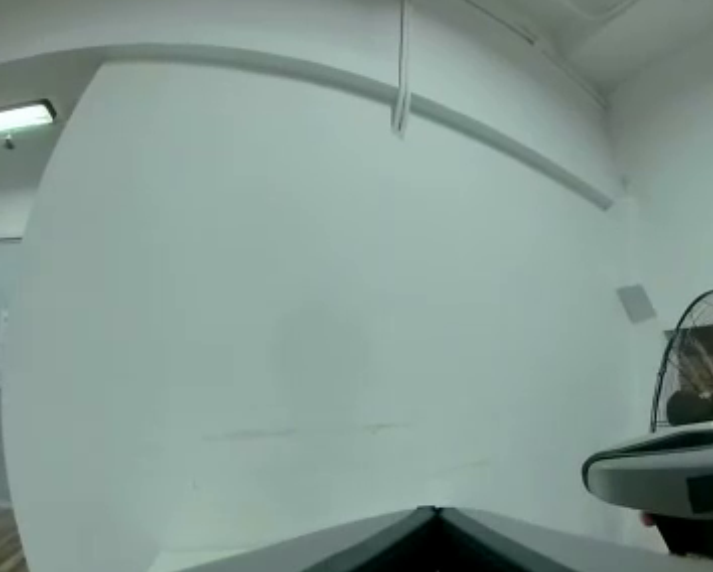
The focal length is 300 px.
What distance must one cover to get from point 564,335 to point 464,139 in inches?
32.58

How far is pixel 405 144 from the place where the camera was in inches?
38.78

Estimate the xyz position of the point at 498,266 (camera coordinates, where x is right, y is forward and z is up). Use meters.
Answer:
(0.463, 0.953, 0.080)

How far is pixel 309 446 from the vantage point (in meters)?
0.645

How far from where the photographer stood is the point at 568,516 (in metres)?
0.739

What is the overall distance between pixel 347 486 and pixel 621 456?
2.214 feet

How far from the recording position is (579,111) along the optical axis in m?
1.397

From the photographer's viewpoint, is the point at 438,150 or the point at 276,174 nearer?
the point at 276,174

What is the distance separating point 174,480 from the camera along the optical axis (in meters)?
0.549

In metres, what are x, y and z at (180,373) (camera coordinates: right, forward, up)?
(-0.390, 0.628, -0.169)

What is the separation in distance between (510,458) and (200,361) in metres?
0.908

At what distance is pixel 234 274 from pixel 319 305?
0.683ft

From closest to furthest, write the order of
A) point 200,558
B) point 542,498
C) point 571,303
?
1. point 200,558
2. point 542,498
3. point 571,303

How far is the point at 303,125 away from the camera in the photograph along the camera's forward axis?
2.943ft

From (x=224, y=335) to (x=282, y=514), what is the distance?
16.87 inches

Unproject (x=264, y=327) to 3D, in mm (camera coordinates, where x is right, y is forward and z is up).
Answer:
(-211, 706, -89)

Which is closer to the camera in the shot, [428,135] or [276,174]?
[276,174]

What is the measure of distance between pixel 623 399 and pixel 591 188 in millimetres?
1041

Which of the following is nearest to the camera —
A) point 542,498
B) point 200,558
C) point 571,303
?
point 200,558

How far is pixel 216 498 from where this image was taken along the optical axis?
1.828 feet

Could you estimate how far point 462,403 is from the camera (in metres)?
0.773

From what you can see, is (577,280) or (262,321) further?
(577,280)

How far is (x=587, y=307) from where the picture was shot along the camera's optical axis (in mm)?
1052
